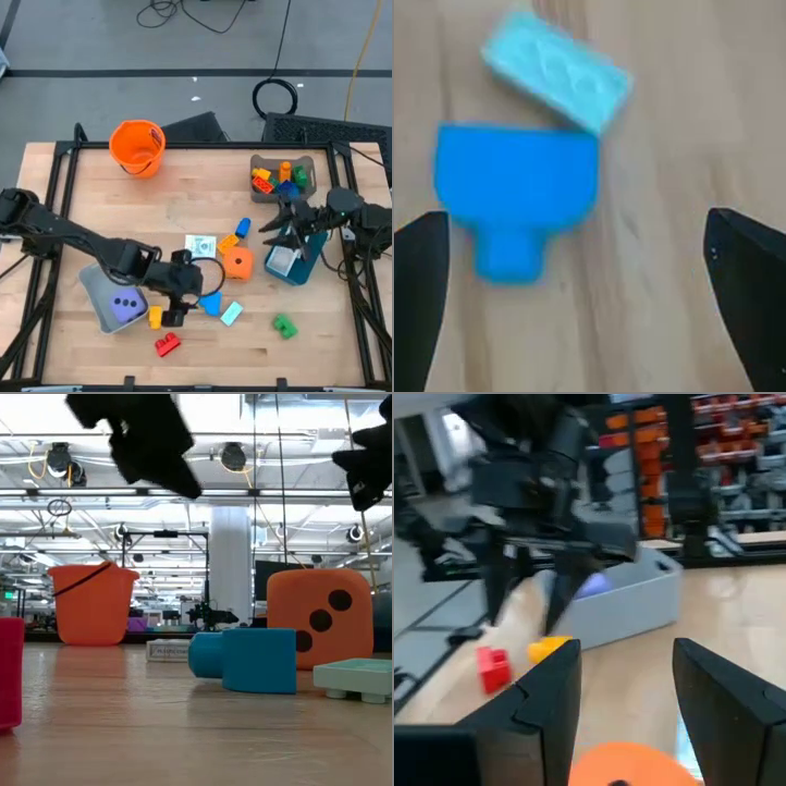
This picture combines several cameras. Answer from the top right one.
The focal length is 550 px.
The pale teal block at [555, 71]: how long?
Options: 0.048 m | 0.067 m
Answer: 0.067 m
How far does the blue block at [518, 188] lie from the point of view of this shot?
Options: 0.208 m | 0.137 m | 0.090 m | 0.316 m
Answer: 0.208 m
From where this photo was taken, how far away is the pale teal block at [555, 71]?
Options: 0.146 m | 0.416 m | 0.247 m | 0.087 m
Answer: 0.247 m
